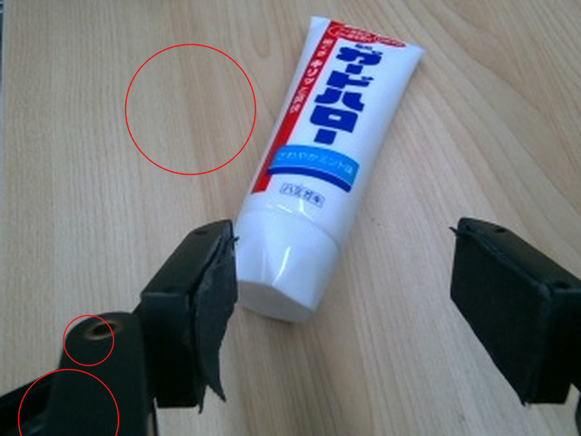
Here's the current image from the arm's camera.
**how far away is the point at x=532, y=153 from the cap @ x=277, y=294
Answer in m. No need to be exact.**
0.15 m.

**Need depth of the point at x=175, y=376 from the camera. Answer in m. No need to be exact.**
0.07 m.

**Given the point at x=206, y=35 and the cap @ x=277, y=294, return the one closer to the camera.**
The cap @ x=277, y=294.

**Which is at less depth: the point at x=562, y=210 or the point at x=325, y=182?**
The point at x=325, y=182.

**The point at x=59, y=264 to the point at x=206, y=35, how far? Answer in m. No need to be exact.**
0.14 m.

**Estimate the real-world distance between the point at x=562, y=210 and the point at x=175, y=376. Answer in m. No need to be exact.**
0.19 m.

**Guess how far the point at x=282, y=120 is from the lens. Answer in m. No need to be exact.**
0.16 m.

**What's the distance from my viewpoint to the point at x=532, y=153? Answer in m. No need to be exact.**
0.19 m.

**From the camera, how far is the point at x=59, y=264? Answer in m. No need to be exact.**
0.16 m.

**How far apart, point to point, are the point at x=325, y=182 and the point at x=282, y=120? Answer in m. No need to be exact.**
0.04 m.

